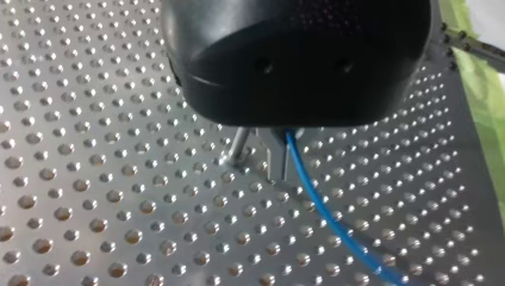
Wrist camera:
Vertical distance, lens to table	20.4cm.
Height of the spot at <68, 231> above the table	0.0cm.
